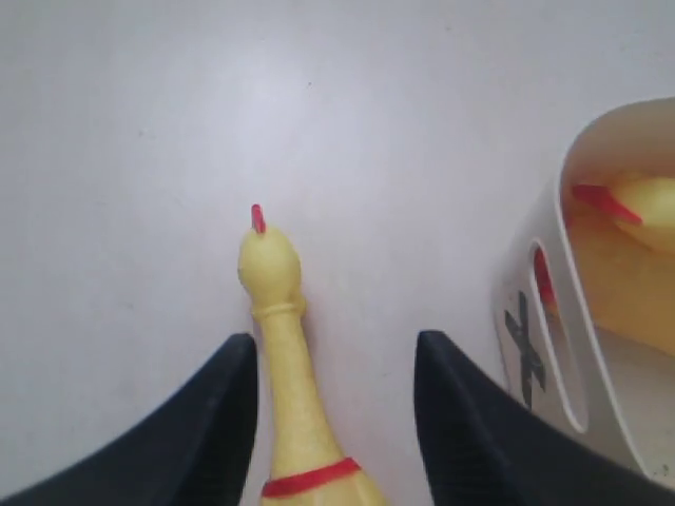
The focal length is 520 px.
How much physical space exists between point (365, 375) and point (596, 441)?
0.148 metres

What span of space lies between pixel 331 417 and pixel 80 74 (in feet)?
1.098

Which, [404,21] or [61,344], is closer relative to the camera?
[61,344]

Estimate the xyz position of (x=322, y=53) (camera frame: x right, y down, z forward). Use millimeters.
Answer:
(-11, -147, 431)

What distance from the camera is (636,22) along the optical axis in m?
0.437

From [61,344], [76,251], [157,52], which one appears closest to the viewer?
[61,344]

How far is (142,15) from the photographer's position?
1.483 ft

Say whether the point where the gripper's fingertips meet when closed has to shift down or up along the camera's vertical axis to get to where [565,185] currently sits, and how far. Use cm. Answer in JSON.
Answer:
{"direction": "up", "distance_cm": 5.6}

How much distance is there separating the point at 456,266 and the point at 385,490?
0.145 meters

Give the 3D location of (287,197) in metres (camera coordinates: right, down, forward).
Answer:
(-0.035, -0.024, 0.376)

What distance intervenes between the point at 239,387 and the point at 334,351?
23.7 cm

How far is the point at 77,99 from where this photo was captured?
0.415m

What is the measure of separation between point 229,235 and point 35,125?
0.183 m

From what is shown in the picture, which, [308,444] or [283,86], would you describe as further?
[283,86]

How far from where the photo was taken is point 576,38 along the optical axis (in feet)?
1.416

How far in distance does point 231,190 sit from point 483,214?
182 millimetres

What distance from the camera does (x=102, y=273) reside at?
13.93 inches

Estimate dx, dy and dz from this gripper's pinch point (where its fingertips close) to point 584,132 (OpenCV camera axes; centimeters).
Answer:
(10.9, -7.5, 10.9)

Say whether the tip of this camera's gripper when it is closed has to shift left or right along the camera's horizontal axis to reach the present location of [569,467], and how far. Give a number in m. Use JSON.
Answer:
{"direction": "right", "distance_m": 0.030}

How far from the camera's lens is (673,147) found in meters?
0.252

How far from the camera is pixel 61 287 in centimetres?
35.0

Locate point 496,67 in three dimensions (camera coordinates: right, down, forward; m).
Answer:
(0.129, -0.131, 0.421)

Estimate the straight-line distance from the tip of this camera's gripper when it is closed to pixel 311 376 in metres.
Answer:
0.177

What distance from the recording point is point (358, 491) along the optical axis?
25.3 centimetres

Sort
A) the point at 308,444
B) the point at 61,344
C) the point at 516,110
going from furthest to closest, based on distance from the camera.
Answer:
the point at 516,110 → the point at 61,344 → the point at 308,444

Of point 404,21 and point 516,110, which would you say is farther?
point 404,21

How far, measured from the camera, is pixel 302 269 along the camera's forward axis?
1.158ft
